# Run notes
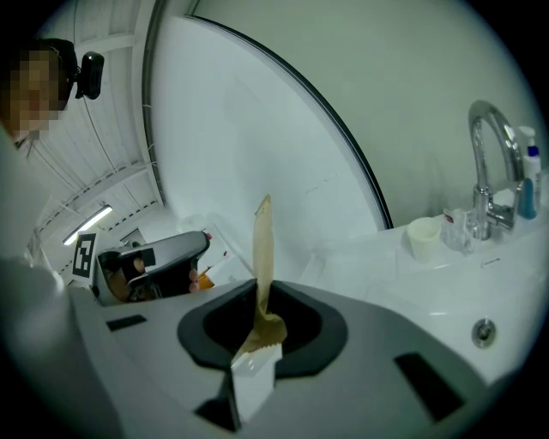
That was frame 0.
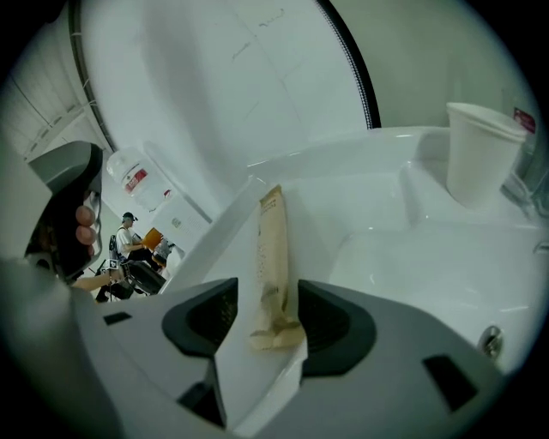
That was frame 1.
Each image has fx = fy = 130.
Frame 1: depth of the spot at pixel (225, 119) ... 23cm
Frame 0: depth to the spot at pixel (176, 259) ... 11cm
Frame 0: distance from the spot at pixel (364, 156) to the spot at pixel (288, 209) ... 31cm
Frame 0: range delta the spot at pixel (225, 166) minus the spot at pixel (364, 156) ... 22cm
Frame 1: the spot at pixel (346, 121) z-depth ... 14cm
